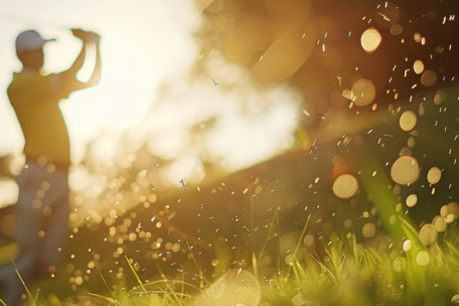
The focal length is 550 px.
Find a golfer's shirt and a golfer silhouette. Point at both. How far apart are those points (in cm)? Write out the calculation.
Golfer's shirt: pixel (41, 115), depth ≈ 349.4 cm
Golfer silhouette: pixel (40, 162), depth ≈ 324.5 cm
Gap in the image plane ≈ 33.2 cm
Depth gap = 349.4 - 324.5 = 24.9 cm
Distance = √(gap in the image plane² + depth gap²) = √(33.2² + 24.9²) = 41.5 cm
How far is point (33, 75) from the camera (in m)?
3.411
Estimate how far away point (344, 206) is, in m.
1.170
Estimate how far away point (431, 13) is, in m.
1.221
